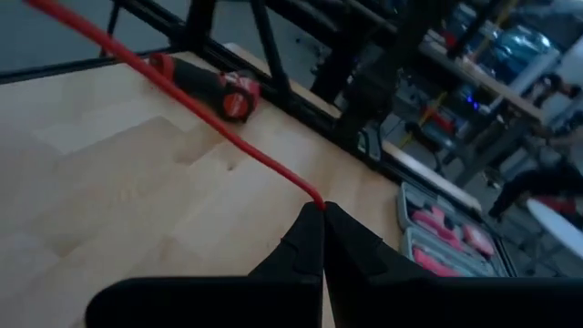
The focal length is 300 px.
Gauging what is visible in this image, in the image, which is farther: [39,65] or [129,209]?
[39,65]

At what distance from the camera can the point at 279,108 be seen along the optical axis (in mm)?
580

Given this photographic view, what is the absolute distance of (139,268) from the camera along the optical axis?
241 mm

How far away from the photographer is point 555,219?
1497 millimetres

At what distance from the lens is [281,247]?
0.230ft

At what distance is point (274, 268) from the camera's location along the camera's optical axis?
6.1cm

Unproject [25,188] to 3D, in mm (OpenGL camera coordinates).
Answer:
(-224, -19, -244)

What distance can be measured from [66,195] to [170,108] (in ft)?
0.638

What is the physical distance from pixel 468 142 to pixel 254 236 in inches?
118.42

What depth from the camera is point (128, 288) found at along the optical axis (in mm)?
34

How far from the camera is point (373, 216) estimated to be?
46.1 cm

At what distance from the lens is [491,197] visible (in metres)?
3.220

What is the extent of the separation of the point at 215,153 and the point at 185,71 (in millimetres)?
141

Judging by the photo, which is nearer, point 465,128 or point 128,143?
point 128,143

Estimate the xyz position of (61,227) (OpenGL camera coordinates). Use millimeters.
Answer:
(-186, -50, -235)

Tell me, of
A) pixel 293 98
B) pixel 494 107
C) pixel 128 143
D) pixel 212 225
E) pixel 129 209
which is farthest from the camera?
pixel 494 107

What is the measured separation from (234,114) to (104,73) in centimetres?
18.5

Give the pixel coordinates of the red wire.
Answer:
(173, 87)
